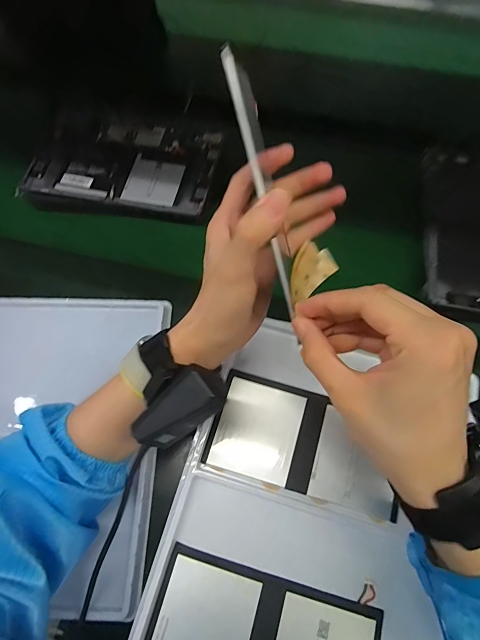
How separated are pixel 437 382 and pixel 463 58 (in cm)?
79.4

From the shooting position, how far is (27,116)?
0.723 meters

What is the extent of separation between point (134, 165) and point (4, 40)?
35.1 centimetres

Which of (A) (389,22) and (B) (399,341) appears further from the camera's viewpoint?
(A) (389,22)

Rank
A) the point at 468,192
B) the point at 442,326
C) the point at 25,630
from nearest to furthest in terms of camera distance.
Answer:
the point at 442,326 < the point at 25,630 < the point at 468,192

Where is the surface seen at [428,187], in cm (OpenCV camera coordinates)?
(25.7, -17.9, 50.1)

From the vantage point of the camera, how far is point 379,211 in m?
0.541

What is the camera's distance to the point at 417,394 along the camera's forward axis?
186 mm

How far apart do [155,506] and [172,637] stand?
149mm

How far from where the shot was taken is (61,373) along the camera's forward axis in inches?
17.53

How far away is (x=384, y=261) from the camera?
53.2 centimetres

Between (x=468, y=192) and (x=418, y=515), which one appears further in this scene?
(x=468, y=192)

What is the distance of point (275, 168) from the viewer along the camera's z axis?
11.73 inches

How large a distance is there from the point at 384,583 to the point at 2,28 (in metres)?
0.909

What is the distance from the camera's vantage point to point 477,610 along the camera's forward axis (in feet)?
0.660

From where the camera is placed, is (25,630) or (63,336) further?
(63,336)

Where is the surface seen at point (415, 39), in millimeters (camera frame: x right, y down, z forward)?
(336, -529, 719)

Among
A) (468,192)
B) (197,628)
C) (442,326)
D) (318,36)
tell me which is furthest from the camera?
(318,36)

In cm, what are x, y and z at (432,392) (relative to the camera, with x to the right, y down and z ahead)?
(9.9, 3.8, 18.3)

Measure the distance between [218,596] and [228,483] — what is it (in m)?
0.183

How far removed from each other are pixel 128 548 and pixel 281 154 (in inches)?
14.97

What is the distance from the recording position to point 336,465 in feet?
1.041

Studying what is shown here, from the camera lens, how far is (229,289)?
0.244 m
